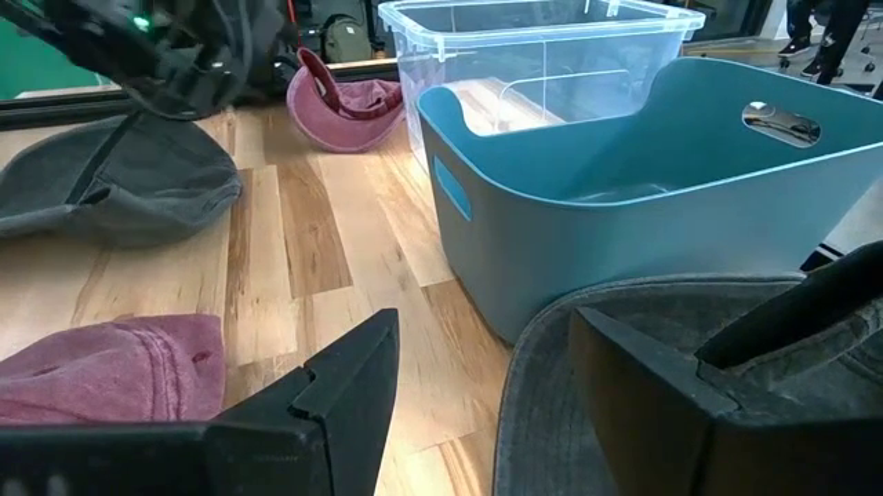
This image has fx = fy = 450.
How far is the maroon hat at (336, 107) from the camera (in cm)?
53.6
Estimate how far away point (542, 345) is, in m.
0.22
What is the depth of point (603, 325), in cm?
9.2
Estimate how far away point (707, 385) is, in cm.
6.6
